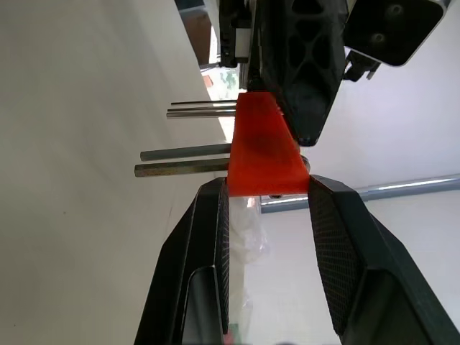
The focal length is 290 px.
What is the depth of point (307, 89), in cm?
8.8
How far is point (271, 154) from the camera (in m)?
0.097
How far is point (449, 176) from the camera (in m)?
0.811
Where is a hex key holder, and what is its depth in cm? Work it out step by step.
Position in the image: (261, 151)
Edges: (231, 144), (297, 144)
Size in the image = 297 - 231 = 66 px
Actual size: about 2.3 cm
Depth = focal length * actual size / size in the image = 290 * 2.3 / 66 = 10.1 cm
